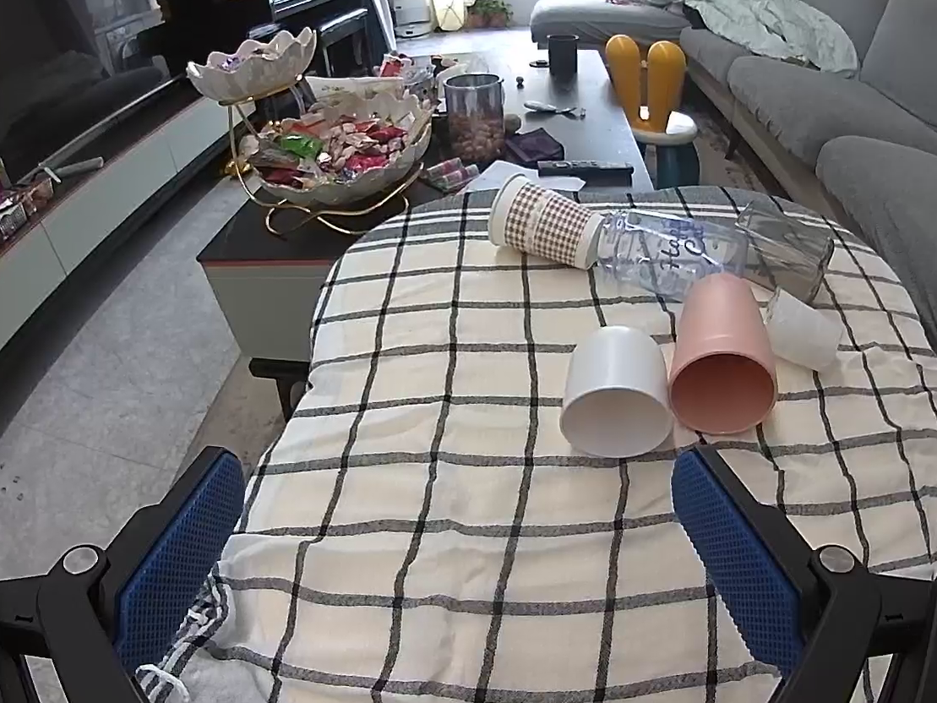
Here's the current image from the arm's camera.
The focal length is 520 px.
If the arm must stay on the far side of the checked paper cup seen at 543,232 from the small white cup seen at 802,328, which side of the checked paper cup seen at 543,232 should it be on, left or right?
left
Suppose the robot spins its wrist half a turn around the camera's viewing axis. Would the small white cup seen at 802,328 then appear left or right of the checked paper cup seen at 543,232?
left
